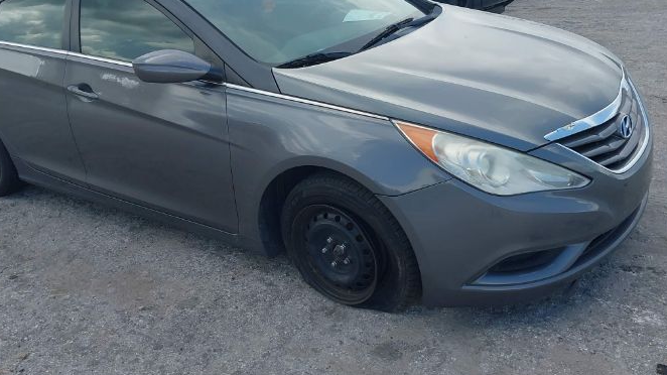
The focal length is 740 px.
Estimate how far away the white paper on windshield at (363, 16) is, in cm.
426.6
